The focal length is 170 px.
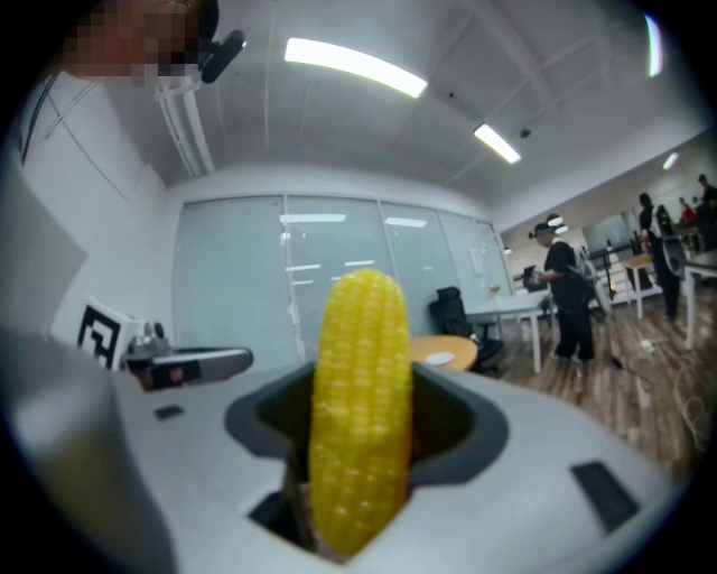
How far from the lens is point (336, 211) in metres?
1.72

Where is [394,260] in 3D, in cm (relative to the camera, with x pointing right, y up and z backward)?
(36.6, 24.0, -185.2)

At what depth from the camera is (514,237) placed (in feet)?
11.23

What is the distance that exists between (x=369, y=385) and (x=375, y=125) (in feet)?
9.78

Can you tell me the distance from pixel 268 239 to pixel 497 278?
12.306 ft

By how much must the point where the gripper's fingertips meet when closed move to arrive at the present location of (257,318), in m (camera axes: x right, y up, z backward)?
(-0.866, -0.254, -1.145)

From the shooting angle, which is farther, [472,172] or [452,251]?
[472,172]

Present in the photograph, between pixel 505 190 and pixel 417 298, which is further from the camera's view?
pixel 505 190

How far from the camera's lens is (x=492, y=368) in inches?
61.06

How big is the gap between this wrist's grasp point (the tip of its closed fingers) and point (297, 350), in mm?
1423

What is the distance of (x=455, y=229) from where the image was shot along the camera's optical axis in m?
2.45

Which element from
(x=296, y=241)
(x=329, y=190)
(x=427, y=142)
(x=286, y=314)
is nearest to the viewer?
(x=286, y=314)

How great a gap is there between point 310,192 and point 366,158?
1.09 metres

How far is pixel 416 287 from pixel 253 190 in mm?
2053

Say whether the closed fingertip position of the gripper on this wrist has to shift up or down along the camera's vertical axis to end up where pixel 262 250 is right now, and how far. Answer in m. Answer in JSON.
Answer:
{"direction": "up", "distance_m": 0.336}

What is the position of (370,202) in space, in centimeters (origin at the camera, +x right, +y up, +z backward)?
(9.7, 95.6, -190.6)

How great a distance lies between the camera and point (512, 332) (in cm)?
259.6

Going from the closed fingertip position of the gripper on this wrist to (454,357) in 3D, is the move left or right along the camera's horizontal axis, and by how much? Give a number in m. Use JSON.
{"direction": "right", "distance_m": 0.525}

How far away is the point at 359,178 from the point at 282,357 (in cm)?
214.1

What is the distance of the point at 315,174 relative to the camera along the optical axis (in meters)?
1.72

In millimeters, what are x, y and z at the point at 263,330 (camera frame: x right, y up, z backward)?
(-816, -399, -1255)

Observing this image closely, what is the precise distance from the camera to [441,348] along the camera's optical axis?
1036 mm

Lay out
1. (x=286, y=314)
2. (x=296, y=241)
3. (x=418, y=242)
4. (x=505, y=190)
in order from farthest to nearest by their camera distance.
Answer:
(x=505, y=190)
(x=418, y=242)
(x=296, y=241)
(x=286, y=314)

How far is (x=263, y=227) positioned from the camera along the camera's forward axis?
55.49 inches

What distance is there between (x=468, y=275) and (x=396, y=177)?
1.82 meters

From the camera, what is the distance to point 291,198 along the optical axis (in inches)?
61.39

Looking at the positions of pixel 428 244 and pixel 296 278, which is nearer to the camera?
pixel 296 278
